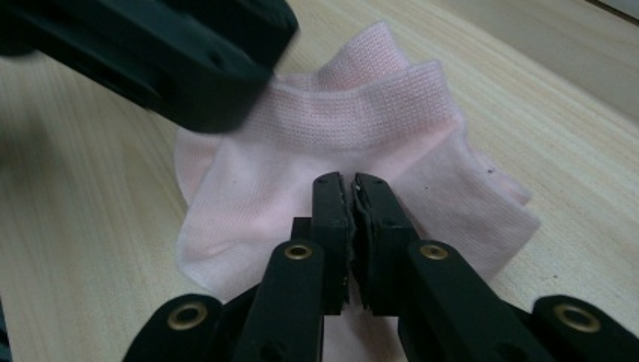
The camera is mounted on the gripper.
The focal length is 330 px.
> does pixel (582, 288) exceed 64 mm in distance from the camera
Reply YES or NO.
YES
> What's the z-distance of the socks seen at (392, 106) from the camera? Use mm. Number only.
87
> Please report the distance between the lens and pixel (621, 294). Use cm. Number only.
9.7
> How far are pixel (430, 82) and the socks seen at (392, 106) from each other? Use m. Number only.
0.011
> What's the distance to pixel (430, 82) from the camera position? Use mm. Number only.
85
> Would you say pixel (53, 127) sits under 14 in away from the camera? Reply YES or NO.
YES
